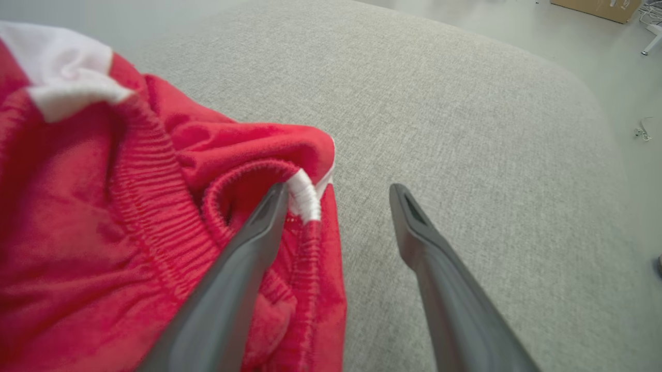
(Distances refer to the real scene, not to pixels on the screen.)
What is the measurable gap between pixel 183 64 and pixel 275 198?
19.3cm

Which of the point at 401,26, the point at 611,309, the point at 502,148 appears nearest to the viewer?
the point at 611,309

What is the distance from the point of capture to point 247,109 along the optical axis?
177 millimetres

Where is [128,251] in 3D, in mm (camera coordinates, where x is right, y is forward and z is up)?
(-64, 78, -23)

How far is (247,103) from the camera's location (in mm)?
181

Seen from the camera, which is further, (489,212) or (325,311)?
(489,212)

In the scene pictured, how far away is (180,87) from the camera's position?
191mm

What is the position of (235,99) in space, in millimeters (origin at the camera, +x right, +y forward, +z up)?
(-70, 183, 57)

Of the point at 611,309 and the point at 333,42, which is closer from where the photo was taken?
the point at 611,309

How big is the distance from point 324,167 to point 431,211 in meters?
0.065

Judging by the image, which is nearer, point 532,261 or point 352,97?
point 532,261

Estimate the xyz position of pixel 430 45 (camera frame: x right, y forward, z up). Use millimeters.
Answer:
(110, 279, 148)

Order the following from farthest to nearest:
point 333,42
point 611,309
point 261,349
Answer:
1. point 333,42
2. point 611,309
3. point 261,349

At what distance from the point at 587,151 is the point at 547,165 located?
50mm

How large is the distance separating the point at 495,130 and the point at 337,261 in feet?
0.531

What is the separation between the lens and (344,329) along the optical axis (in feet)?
0.301

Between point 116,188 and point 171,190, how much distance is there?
0.019 metres

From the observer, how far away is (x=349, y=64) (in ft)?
0.759

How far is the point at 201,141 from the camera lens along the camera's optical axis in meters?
0.095

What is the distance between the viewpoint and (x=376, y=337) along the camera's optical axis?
9.7 cm

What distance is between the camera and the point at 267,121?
0.554 ft

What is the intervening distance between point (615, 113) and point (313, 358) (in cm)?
36.3

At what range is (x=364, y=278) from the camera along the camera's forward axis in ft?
0.360
